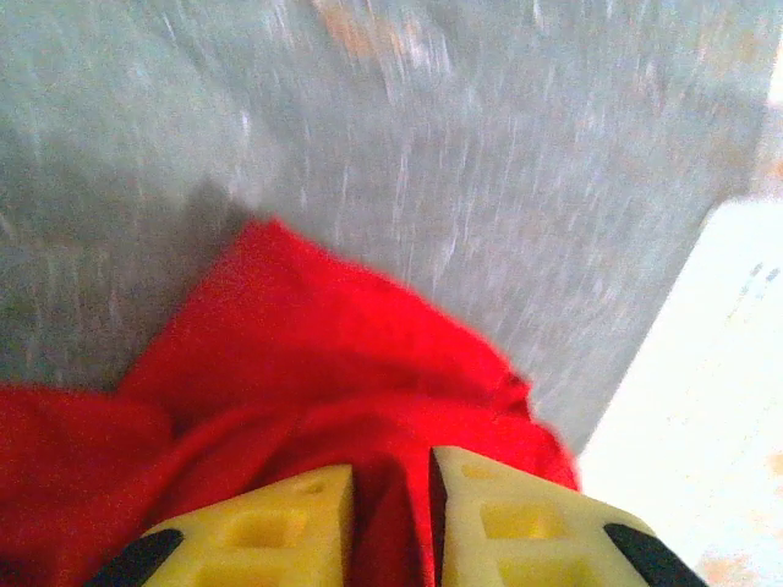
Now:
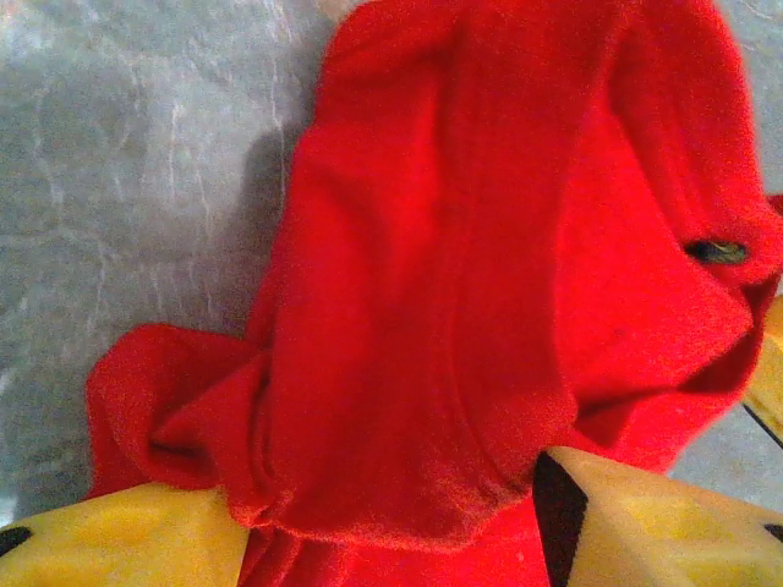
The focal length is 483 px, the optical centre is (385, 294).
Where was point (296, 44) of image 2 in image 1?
[287, 45]
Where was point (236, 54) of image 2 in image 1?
[222, 34]
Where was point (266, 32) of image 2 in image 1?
[260, 22]
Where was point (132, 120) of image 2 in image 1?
[77, 70]
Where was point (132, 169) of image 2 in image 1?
[60, 128]
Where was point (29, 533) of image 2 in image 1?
on the gripper
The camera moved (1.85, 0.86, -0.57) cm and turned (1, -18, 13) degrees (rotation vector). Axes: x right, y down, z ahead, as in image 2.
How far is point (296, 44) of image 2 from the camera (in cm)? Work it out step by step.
Same point in image 1: (287, 45)
Lens distortion: small
Corrected for the turn = (287, 45) rotated by (-1, 18, -13) degrees = (389, 73)
Disparity in x = 389 - 296 = 93 px
Pixels from centre = 389 - 385 = 4 px
Depth = (focal length * move right - pixels from centre * move ahead) / disparity = (483 * 1.85 - 4 * (-0.57)) / 93 = (893.55 - (-2.28)) / 93 = 895.83 / 93 = 9.6 cm
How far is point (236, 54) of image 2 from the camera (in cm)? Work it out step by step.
Same point in image 1: (222, 34)
Lens distortion: small
Corrected for the turn = (222, 34) rotated by (-1, 18, -13) degrees = (331, 85)
Disparity in x = 331 - 236 = 95 px
Pixels from centre = 331 - 385 = -54 px
Depth = (focal length * move right - pixels from centre * move ahead) / disparity = (483 * 1.85 - (-54) * (-0.57)) / 95 = (893.55 - 30.78) / 95 = 862.77 / 95 = 9.1 cm
